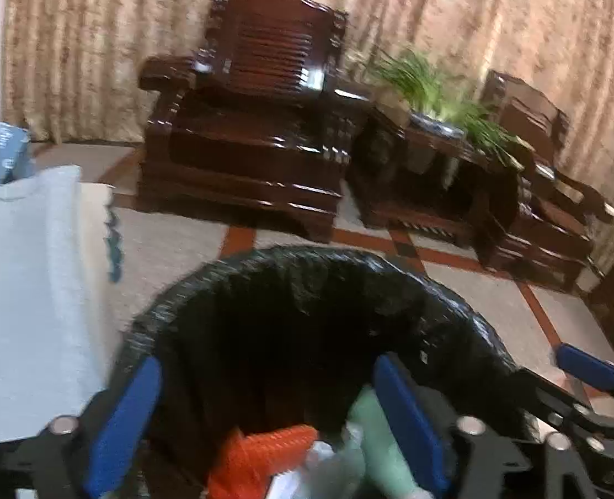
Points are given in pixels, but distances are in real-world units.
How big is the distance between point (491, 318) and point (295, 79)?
55.32 inches

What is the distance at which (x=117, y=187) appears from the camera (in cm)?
139.0

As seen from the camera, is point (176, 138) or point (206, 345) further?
point (176, 138)

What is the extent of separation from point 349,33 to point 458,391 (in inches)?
73.28

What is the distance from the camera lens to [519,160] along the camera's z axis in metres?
1.362

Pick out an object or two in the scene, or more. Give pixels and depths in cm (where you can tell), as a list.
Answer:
- black liner (177,296): 23.7 cm
- green rubber glove (375,440)
- dark wooden armchair (259,109): 156.5 cm
- table (6,263): 23.9 cm

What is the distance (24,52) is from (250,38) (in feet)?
5.184

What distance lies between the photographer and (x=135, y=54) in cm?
158.5

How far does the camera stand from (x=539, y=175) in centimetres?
130.1

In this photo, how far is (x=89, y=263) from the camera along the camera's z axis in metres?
0.288

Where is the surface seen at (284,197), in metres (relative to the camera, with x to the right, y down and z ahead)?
(-0.081, -0.190, 1.239)

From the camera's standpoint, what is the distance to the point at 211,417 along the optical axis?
0.992 ft

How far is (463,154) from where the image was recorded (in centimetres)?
136.2

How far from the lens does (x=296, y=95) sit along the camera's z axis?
155.4 cm

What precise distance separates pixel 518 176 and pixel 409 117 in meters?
0.590

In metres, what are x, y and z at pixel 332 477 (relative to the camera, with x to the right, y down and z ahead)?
(0.038, 0.266, 0.333)

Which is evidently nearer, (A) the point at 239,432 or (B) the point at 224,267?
(B) the point at 224,267

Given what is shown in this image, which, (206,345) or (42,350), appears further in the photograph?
(206,345)
